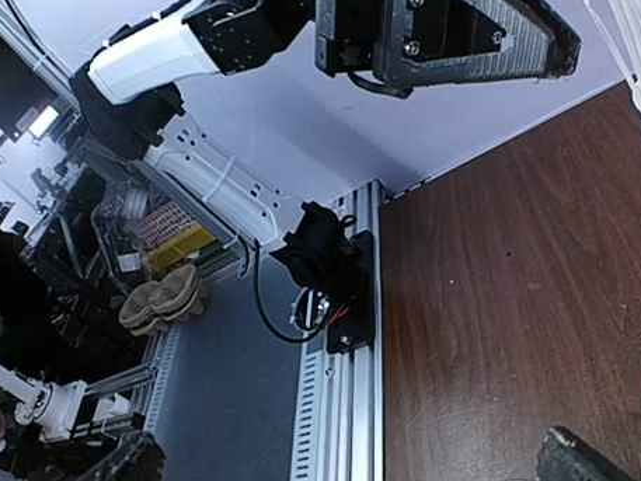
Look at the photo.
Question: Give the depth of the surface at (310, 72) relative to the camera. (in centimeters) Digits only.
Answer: 67.8

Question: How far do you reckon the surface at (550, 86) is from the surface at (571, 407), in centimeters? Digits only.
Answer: 46.7

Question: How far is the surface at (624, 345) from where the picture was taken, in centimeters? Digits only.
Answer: 37.2

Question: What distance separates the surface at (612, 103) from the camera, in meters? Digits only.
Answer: 0.548

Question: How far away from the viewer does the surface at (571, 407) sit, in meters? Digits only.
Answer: 0.375

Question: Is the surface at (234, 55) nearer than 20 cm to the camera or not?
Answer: No

